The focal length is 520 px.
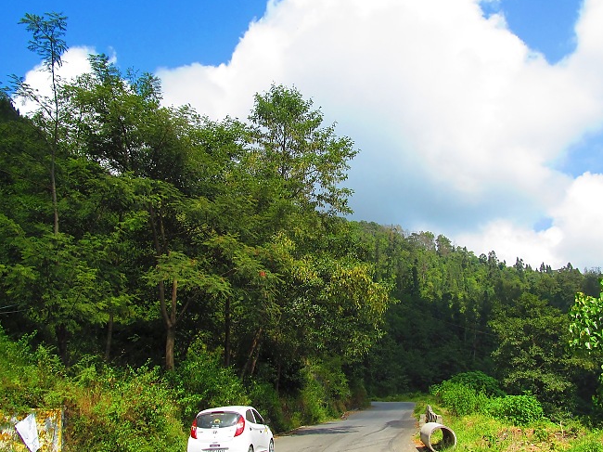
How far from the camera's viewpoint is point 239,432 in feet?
41.0

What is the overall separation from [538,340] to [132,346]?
37.0 metres

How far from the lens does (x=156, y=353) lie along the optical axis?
70.9 ft

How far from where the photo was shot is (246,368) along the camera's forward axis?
81.3ft

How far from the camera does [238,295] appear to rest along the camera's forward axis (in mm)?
19302

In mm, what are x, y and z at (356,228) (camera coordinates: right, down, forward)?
(3033, 152, 28428)

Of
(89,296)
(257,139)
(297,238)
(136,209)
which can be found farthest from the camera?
(257,139)

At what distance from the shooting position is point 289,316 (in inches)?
884

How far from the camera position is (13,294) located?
554 inches

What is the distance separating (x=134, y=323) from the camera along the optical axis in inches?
848

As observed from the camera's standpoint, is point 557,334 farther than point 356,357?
Yes

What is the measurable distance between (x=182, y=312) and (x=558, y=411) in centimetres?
3253

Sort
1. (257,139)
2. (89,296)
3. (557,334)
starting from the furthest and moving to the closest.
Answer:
(557,334), (257,139), (89,296)

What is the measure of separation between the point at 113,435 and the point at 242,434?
2.90 m

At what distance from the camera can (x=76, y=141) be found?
1806 centimetres

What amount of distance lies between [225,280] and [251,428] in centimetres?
644

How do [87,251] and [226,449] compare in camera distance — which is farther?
[87,251]

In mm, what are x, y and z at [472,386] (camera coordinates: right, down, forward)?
(9832, 9218, 29502)

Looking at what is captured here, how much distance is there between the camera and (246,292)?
19.3 m

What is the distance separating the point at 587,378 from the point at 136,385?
197 ft

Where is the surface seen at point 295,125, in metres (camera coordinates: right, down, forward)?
(-0.31, -5.32, 27.63)

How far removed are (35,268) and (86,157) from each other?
5450mm

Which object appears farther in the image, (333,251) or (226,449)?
(333,251)
